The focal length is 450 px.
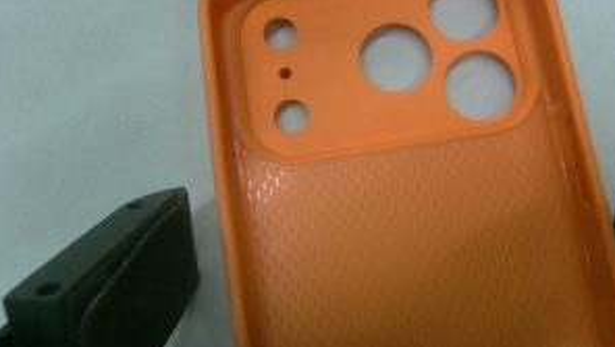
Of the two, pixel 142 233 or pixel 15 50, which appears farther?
pixel 15 50

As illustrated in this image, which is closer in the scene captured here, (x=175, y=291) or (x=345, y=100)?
(x=175, y=291)

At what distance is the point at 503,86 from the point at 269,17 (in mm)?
57

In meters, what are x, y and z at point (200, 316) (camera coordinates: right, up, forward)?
(-0.022, -0.030, 0.098)

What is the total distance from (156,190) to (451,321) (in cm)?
7.0

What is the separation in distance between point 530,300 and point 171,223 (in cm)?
7.3

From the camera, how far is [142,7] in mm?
114

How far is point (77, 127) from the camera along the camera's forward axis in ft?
0.358

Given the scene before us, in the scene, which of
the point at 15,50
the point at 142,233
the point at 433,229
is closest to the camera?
the point at 142,233

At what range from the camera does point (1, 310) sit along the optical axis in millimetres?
102

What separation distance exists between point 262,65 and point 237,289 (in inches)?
2.00

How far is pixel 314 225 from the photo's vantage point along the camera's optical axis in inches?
3.83

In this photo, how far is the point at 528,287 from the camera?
3.54 inches

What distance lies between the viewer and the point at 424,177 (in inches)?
3.81

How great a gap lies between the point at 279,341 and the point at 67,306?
46mm

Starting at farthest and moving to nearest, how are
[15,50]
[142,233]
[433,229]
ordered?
[15,50]
[433,229]
[142,233]

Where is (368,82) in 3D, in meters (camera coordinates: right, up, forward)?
(0.014, 0.021, 0.104)

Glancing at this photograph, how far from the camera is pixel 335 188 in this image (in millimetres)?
98

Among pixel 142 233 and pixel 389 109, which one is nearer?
pixel 142 233

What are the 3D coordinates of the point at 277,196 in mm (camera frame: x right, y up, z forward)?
(-6, -5, 99)

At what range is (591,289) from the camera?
0.290 ft

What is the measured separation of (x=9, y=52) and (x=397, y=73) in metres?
0.093

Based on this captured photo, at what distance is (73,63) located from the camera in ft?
0.370
